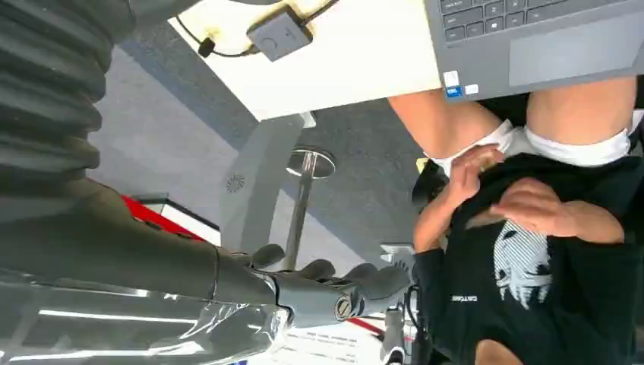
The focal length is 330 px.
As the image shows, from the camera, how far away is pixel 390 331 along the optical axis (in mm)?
2040
